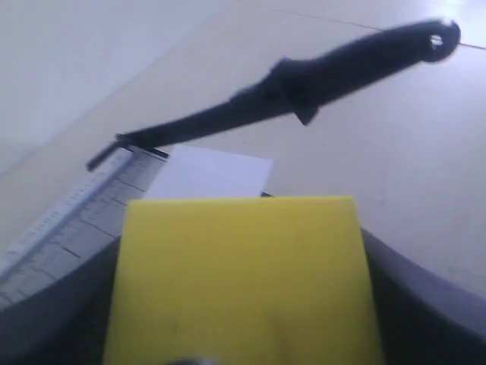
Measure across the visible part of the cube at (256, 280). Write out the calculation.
True size ≈ 6.3 cm
Opposite edges: (115, 280), (370, 280)
Size in the image = 370 − 115 = 255 px
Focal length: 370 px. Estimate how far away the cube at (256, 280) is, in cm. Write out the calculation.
Distance from the camera = focal length × true size ÷ size in the image = 370 × 6.3 ÷ 255 = 9.1 cm
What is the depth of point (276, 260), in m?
0.093
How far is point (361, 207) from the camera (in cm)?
35.1
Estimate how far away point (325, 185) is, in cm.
37.1
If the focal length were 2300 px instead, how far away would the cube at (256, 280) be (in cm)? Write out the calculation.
Distance from the camera = focal length × true size ÷ size in the image = 2300 × 6.3 ÷ 255 = 56.8 cm
